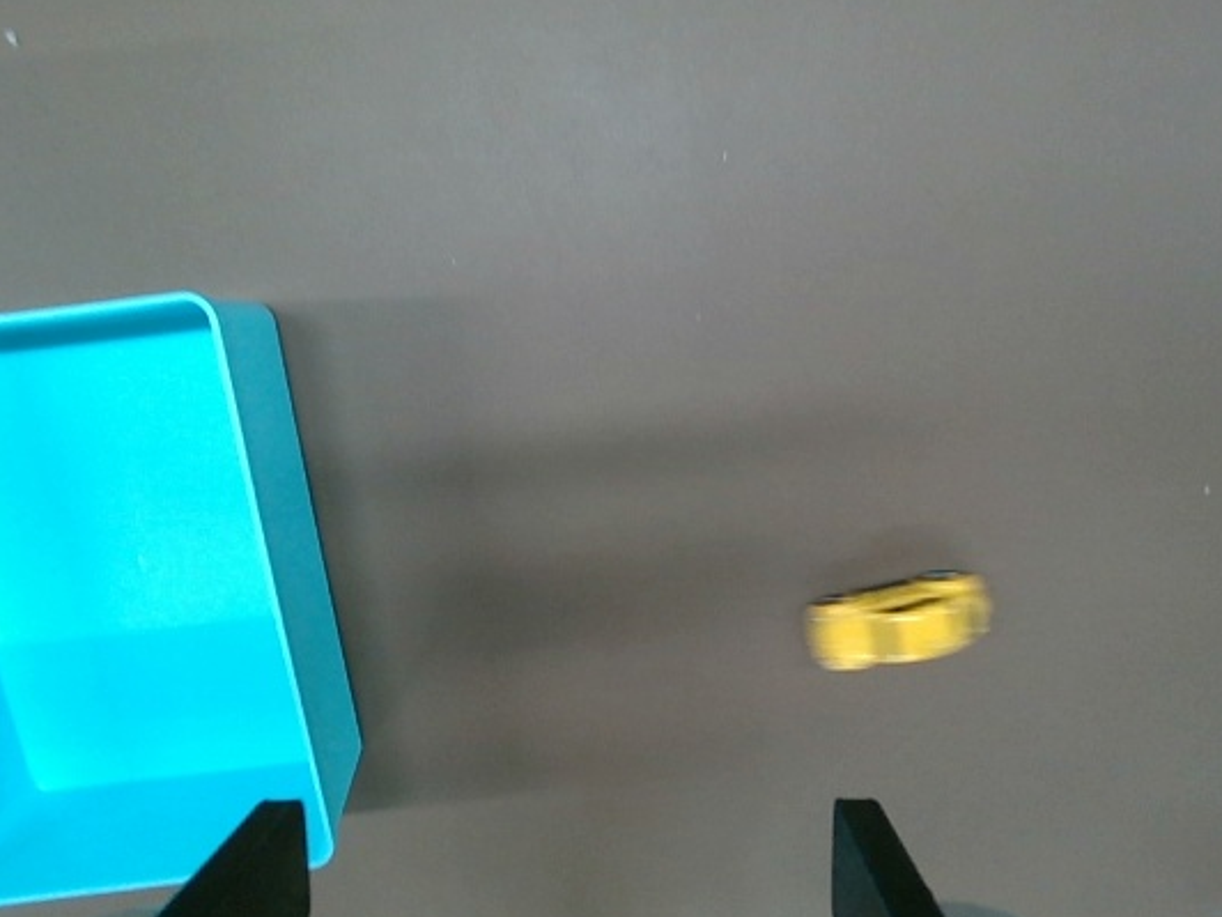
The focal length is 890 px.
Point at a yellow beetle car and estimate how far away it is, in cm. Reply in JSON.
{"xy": [926, 617], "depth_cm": 54.8}
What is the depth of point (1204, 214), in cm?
52.2
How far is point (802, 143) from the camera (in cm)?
50.6
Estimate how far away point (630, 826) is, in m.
0.62
